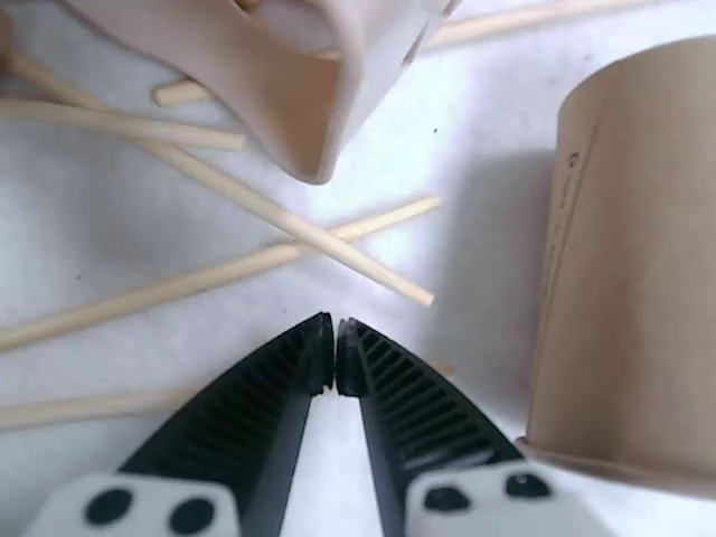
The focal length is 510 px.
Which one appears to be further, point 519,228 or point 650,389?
point 519,228

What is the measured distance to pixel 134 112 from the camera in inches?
5.82

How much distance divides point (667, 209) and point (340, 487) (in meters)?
0.114

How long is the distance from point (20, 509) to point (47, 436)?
2.2cm

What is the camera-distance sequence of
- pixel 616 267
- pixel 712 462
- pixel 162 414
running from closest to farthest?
pixel 712 462 < pixel 616 267 < pixel 162 414

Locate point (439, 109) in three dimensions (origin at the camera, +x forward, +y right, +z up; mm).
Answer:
(159, 27, 48)

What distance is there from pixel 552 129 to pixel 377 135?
57mm

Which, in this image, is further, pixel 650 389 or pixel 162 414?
pixel 162 414

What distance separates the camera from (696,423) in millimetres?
98

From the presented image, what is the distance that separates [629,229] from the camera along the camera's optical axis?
11.7cm

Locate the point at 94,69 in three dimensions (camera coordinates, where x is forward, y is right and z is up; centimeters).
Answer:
(14.8, -7.4, 5.6)

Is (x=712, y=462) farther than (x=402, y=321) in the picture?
No

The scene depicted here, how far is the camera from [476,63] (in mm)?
160

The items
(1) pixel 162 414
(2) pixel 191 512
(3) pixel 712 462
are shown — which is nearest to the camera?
(2) pixel 191 512

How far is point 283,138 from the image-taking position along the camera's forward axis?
0.145 metres

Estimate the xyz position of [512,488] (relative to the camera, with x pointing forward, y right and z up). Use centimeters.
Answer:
(7.9, 2.5, -3.5)

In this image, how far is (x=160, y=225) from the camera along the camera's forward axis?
147 mm

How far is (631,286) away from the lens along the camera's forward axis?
0.374ft

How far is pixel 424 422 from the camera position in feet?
0.317

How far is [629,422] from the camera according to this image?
0.359ft

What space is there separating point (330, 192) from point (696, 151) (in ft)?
0.301

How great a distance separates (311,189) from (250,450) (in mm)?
84

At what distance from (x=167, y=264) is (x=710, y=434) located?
5.29 inches
